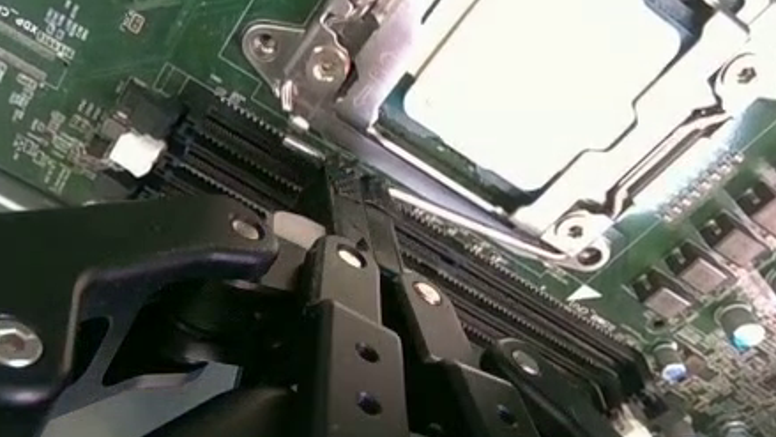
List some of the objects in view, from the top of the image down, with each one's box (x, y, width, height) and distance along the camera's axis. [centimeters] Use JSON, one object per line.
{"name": "black memory slot", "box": [145, 96, 502, 302], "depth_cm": 15.9}
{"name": "cylindrical capacitor", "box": [716, 304, 51, 46], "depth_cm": 17.3}
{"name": "cylindrical capacitor", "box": [652, 341, 37, 43], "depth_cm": 18.3}

